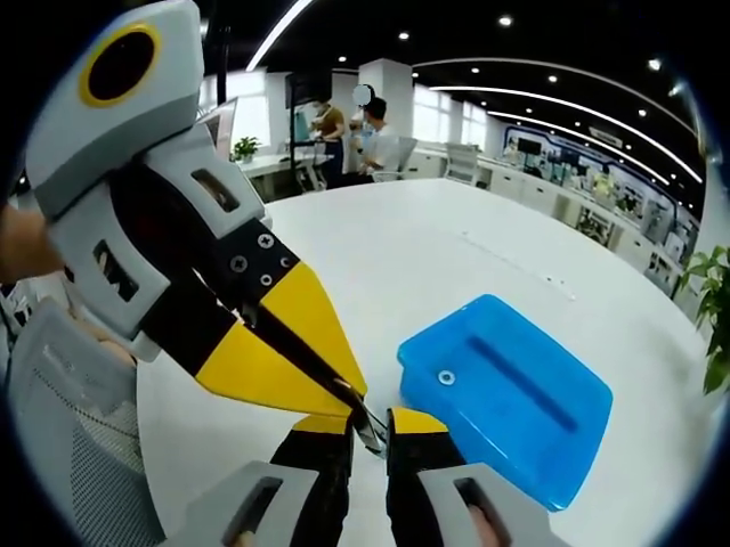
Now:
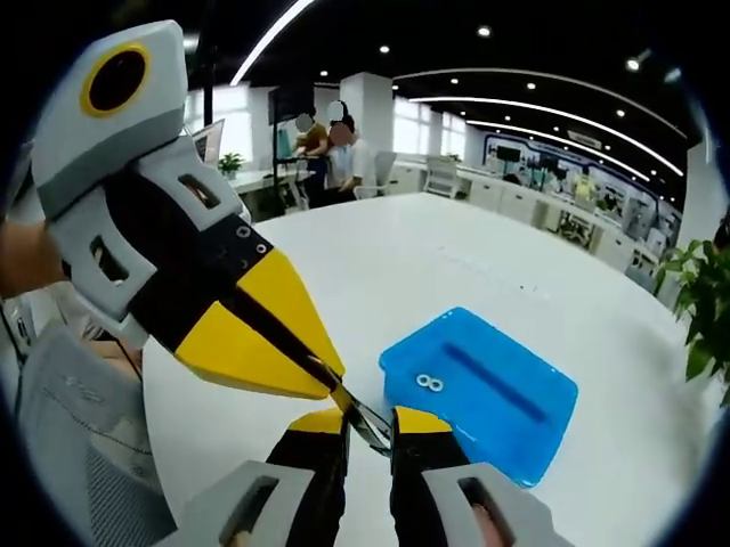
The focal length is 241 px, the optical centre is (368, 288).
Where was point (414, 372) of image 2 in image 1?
[436, 368]
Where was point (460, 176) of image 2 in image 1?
[480, 165]
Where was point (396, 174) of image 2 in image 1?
[415, 162]
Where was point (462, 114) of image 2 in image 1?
[483, 104]
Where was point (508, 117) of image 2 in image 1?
[529, 110]
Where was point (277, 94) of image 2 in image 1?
[294, 78]
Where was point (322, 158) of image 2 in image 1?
[340, 142]
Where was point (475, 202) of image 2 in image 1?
[496, 192]
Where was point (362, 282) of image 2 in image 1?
[380, 264]
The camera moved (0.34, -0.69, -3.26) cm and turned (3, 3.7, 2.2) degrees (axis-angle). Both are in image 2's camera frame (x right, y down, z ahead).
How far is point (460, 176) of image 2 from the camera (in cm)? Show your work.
In image 1: (480, 165)
Lens distortion: too large to triangulate
Depth by eye ≈ 237.7 cm
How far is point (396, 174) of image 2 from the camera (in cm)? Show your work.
In image 1: (415, 162)
Lens distortion: too large to triangulate
Depth by eye ≈ 297.9 cm
